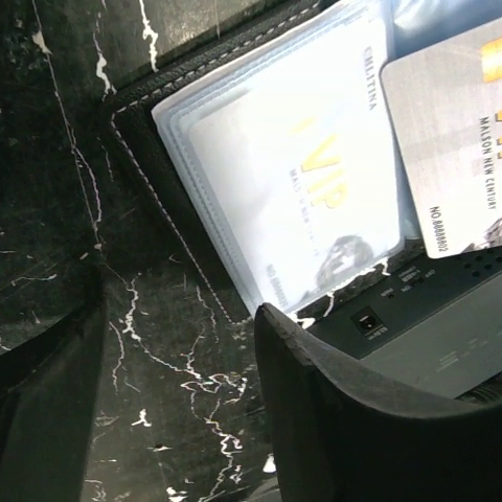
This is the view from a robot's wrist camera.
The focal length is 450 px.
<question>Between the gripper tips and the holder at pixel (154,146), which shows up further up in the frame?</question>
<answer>The holder at pixel (154,146)</answer>
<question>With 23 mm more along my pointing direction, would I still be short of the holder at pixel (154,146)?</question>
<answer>No</answer>
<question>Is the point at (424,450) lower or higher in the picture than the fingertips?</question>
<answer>Lower</answer>
